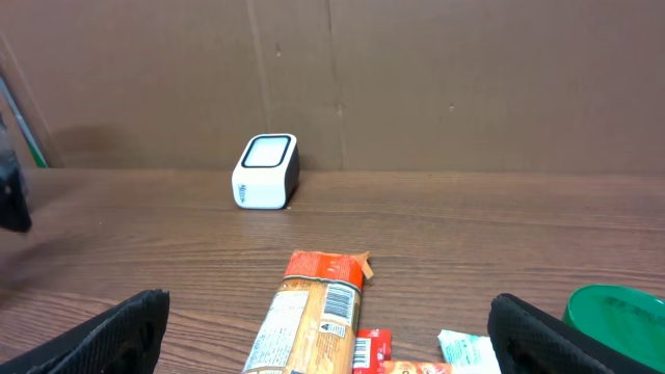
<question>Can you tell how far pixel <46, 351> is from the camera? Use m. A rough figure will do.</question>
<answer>Somewhere near 0.06 m.</answer>
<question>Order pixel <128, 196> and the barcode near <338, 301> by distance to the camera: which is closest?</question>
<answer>The nearer one is the barcode near <338, 301>.</answer>
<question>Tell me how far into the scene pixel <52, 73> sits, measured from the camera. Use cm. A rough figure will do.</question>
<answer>The depth is 76 cm.</answer>
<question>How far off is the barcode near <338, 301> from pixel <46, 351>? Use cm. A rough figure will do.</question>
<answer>Just about 27 cm.</answer>
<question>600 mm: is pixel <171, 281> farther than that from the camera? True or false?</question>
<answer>False</answer>
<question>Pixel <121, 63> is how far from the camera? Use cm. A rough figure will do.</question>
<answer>It's about 70 cm away.</answer>
